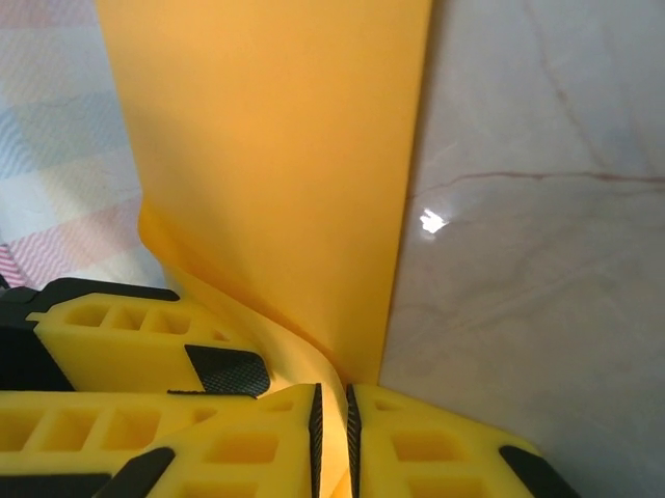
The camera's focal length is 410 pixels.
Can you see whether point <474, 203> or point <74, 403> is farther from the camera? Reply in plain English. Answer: Looking at point <474, 203> and point <74, 403>, the one further back is point <74, 403>.
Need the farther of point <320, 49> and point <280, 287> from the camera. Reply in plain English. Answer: Of point <320, 49> and point <280, 287>, the more distant from the viewpoint is point <280, 287>.
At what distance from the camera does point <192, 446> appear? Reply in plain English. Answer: The distance between the lens and point <192, 446> is 6.4 cm.
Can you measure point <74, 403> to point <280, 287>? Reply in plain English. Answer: distance from point <74, 403> to point <280, 287> is roughly 5.1 cm
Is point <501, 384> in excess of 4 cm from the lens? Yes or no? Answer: Yes
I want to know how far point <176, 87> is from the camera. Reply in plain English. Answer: The camera is separated from point <176, 87> by 9.2 cm.
